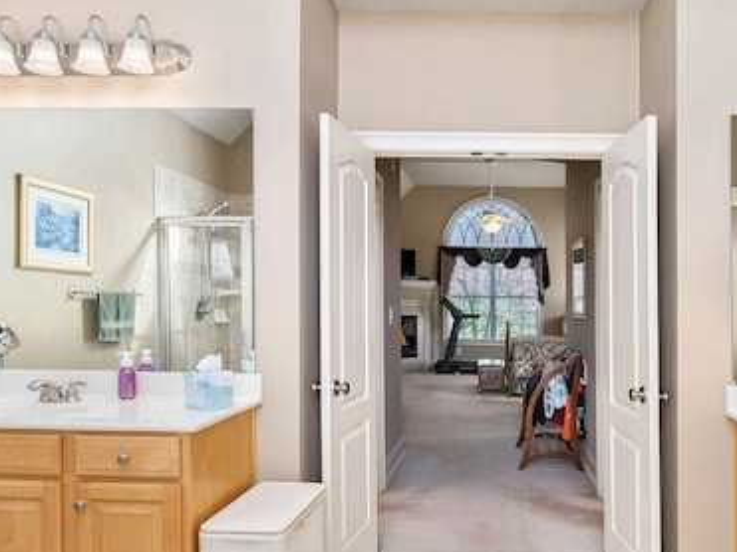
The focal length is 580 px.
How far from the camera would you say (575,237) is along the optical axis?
16.4ft

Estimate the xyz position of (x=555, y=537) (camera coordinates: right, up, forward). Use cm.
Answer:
(106, -148, 307)

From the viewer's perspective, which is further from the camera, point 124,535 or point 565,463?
point 565,463

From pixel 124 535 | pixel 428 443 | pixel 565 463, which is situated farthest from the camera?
pixel 428 443

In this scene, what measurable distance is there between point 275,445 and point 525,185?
30.5 feet

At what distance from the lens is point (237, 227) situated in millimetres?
2601

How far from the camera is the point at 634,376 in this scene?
90.2 inches

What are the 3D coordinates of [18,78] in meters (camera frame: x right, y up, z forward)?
(-1.44, 0.82, 2.85)

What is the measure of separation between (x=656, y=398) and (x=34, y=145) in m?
2.79

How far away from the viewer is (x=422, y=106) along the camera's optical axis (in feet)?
9.74

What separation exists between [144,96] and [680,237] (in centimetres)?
232

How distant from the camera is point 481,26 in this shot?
9.72 feet

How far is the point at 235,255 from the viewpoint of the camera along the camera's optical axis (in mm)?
2596

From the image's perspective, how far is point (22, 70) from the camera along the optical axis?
2774 millimetres

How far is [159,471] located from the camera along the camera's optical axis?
2.00 metres

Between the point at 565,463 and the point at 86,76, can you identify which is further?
the point at 565,463

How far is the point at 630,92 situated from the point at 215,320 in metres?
2.23

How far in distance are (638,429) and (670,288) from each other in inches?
24.0

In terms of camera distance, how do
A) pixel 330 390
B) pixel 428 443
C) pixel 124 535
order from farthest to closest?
pixel 428 443, pixel 330 390, pixel 124 535

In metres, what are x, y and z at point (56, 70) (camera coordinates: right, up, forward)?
(-1.22, 0.81, 2.69)

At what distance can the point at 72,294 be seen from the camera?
2753 mm

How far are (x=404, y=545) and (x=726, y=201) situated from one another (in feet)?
7.72

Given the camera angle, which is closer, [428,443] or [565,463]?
[565,463]
